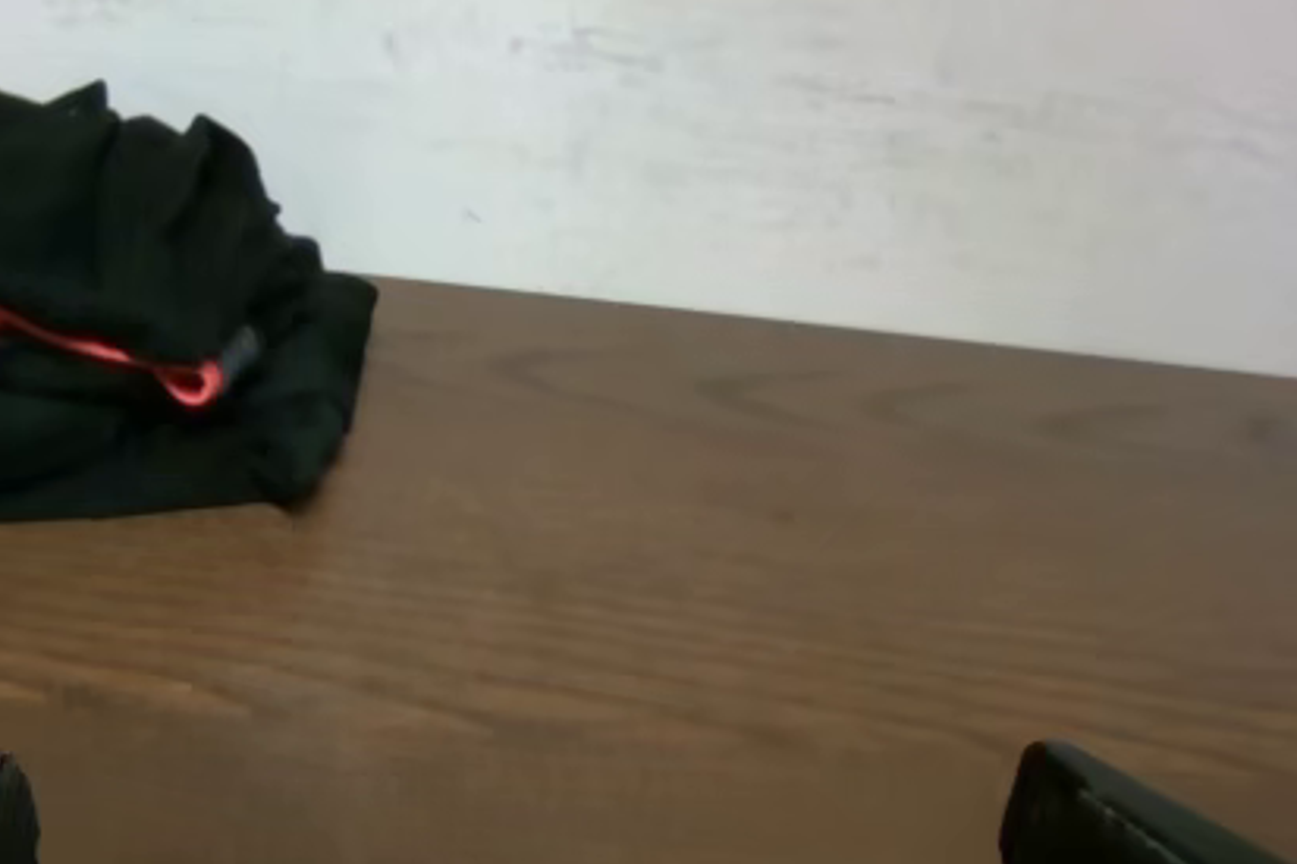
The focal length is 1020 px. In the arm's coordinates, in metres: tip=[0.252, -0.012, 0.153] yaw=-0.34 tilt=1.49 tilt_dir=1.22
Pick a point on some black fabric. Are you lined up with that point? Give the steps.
Black fabric: pixel (86, 215)
Spot straight below the gripper: below the picture
Gap right in the picture ≈ -0.143 m
Gap up in the picture ≈ 0.294 m
Picture right, in the arm's axes = (cos(yaw), sin(yaw)) = (cos(-0.34), sin(-0.34)) = (0.943, -0.333)
Picture up, in the arm's axes = (-sin(yaw), cos(yaw)) = (0.333, 0.943)
Move = gap right × picture right + gap up × picture up = -0.143 × (0.943, -0.333) + 0.294 × (0.333, 0.943) = (-0.037, 0.325) m
New position = tip + move = (0.252, -0.012) + (-0.037, 0.325) = (0.215, 0.313) m
Length of the move = √((-0.037)² + 0.325²) = 0.327 m
Lined up (within 0.02 m)? 0.327 ≥ 0.02, so no
